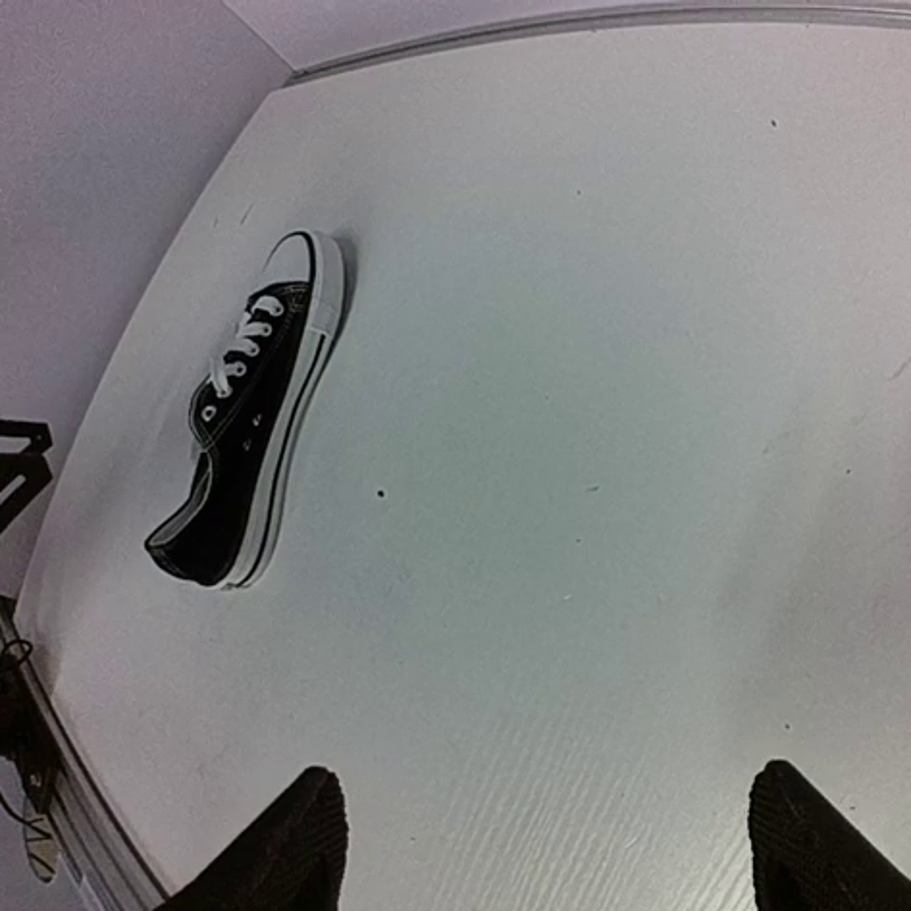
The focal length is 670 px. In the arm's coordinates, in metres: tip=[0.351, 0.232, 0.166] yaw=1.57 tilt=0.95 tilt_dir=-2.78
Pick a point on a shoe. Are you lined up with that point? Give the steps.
Shoe: at (247, 409)
Going straight down, the gripper lands at: (745, 748)
Offset right in the image ≈ -0.279 m
Offset up in the image ≈ 0.197 m
Image right, in the arm's axes = (cos(yaw), sin(yaw)) = (cos(1.57), sin(1.57)) = (0.001, 1.000)
Image up, in the arm's axes = (-sin(yaw), cos(yaw)) = (-1.000, 0.001)
Move = offset right × image right + offset up × image up = -0.279 × (0.001, 1.000) + 0.197 × (-1.000, 0.001) = (-0.197, -0.279) m
Target = tip + move = (0.351, 0.232) + (-0.197, -0.279) = (0.154, -0.047) m
Distance to move = √((-0.197)² + (-0.279)²) = 0.342 m
Lined up (within 0.02 m)? 0.342 ≥ 0.02, so no
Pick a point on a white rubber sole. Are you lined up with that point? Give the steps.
White rubber sole: at (324, 309)
Going straight down, the gripper lands at: (745, 748)
Offset right in the image ≈ -0.238 m
Offset up in the image ≈ 0.268 m
Image right, in the arm's axes = (cos(yaw), sin(yaw)) = (cos(1.57), sin(1.57)) = (0.001, 1.000)
Image up, in the arm's axes = (-sin(yaw), cos(yaw)) = (-1.000, 0.001)
Move = offset right × image right + offset up × image up = -0.238 × (0.001, 1.000) + 0.268 × (-1.000, 0.001) = (-0.268, -0.238) m
Target = tip + move = (0.351, 0.232) + (-0.268, -0.238) = (0.083, -0.006) m
Distance to move = √((-0.268)² + (-0.238)²) = 0.358 m
Lined up (within 0.02 m)? 0.358 ≥ 0.02, so no
